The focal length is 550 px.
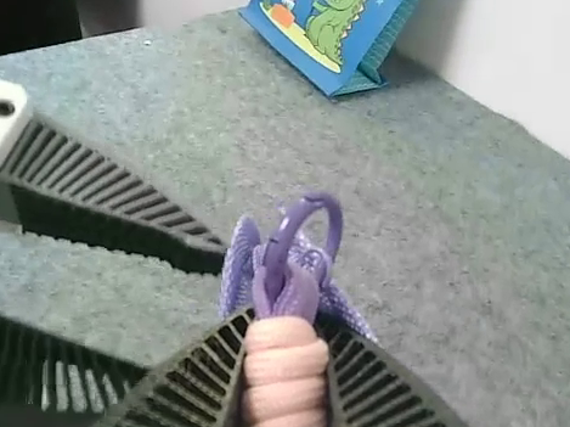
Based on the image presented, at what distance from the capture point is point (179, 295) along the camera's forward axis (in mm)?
366

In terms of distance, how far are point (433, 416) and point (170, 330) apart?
0.279 metres

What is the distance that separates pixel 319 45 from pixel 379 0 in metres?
0.075

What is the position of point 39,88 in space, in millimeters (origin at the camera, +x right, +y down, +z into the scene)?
(-222, -114, 521)

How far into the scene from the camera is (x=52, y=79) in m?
0.531

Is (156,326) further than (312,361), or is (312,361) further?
(156,326)

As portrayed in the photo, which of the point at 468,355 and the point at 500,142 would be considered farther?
the point at 500,142

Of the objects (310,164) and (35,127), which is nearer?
(35,127)

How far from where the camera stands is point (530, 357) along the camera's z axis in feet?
1.119

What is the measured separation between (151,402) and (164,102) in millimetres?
450

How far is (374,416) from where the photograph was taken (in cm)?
9.0

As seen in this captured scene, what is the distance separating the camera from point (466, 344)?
13.63 inches

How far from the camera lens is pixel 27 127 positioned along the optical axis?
14.1 cm

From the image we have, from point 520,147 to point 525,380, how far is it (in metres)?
0.239

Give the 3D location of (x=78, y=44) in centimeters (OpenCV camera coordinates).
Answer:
(-20.8, -17.1, 57.6)

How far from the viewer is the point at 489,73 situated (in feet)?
1.850

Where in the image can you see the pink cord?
(285, 385)

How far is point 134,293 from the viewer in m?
0.366
